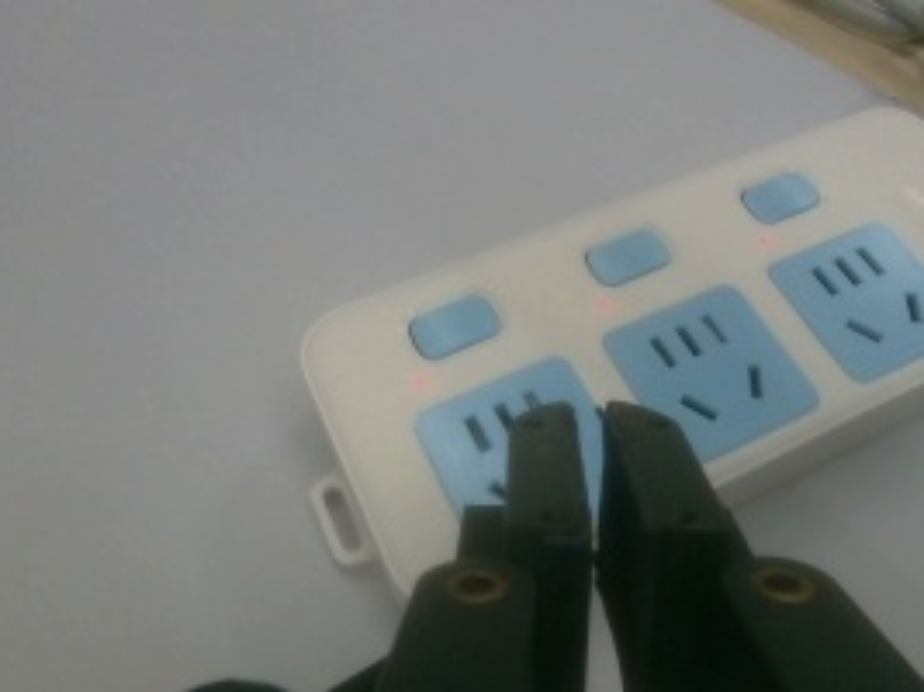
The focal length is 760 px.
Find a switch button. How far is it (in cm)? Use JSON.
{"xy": [455, 323], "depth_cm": 15.8}
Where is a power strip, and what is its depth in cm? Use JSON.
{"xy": [686, 347], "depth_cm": 15.7}
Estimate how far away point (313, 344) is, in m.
0.156
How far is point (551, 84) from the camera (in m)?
0.239
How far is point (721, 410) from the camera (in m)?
0.150
